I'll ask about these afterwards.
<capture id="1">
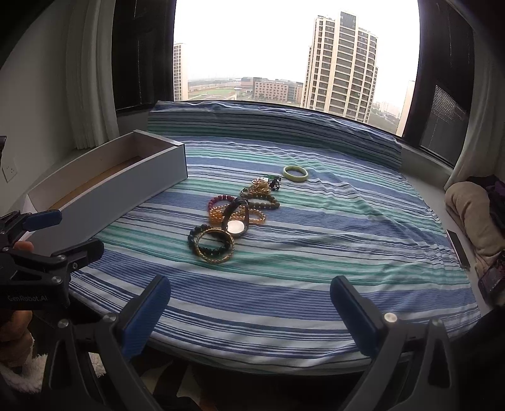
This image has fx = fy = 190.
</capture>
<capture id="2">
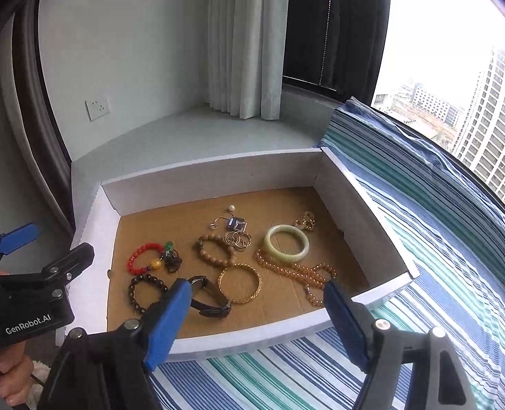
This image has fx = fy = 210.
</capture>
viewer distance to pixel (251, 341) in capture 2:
6.4 inches
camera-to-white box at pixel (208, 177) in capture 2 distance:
14.6 inches
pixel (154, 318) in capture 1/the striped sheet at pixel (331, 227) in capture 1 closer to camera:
pixel (154, 318) in capture 1
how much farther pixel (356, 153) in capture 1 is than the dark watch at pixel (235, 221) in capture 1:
12.9 inches
